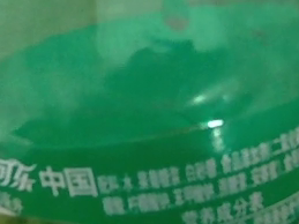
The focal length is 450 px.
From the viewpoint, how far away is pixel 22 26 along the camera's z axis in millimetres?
55

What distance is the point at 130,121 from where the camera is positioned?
0.048 metres

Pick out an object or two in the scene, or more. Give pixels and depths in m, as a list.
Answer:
- green bottle [164,123]: 0.048 m

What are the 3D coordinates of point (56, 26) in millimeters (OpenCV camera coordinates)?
(-11, -10, 52)

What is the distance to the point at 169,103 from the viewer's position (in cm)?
4.8

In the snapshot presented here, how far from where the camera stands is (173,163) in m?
0.049

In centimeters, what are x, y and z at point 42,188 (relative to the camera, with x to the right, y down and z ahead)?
(-1.2, 0.8, 5.3)

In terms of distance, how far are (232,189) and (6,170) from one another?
0.026 metres

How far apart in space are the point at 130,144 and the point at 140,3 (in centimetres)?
1.5

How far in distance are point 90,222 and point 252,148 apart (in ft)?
0.065

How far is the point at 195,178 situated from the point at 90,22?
2.1 centimetres

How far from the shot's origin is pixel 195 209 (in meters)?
0.051

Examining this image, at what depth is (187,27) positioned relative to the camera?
1.93 inches

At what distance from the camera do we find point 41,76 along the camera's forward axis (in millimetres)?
52

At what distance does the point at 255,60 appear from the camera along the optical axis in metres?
0.049
